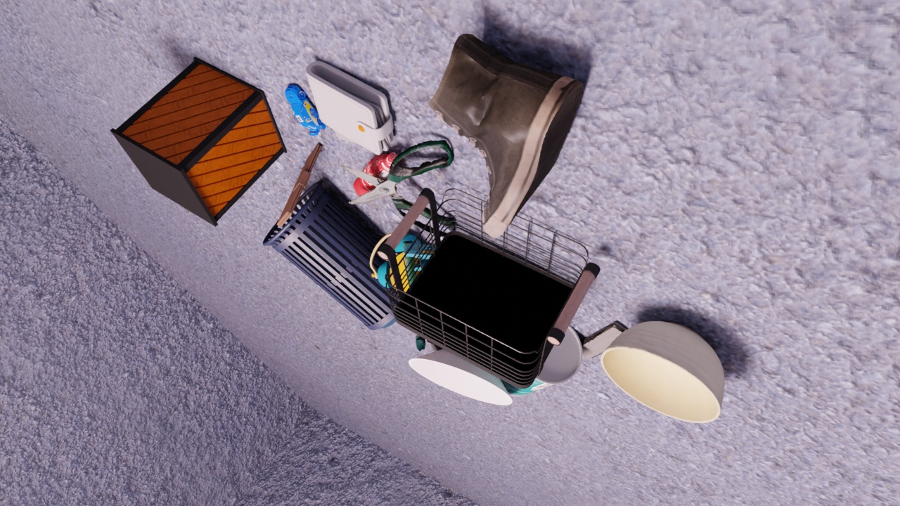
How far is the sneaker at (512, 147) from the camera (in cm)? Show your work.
Opposite edges: (558, 75), (488, 235)
Actual size across the line of sight ≈ 17.6 cm
Size in pixels = √((558 - 488)² + (235 - 75)²) = 175 px
Focal length ≈ 650 px
Distance = focal length · actual size / size in pixels = 650 · 17.6 / 175 = 65.4 cm
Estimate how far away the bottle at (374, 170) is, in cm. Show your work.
Opposite edges: (391, 151), (358, 196)
Actual size across the line of sight ≈ 7.6 cm
Size in pixels = √((391 - 358)² + (196 - 151)²) = 56 px
Distance = focal length · actual size / size in pixels = 650 · 7.6 / 56 = 88.2 cm
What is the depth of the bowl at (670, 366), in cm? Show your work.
Opposite edges: (604, 371), (724, 371)
Actual size across the line of sight ≈ 14.7 cm
Size in pixels = 724 - 604 = 120 px
Distance = focal length · actual size / size in pixels = 650 · 14.7 / 120 = 79.6 cm
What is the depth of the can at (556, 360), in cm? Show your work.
Opposite edges: (511, 394), (578, 335)
Actual size across the line of sight ≈ 14.0 cm
Size in pixels = √((578 - 511)² + (394 - 335)²) = 89 px
Distance = focal length · actual size / size in pixels = 650 · 14.0 / 89 = 102.2 cm
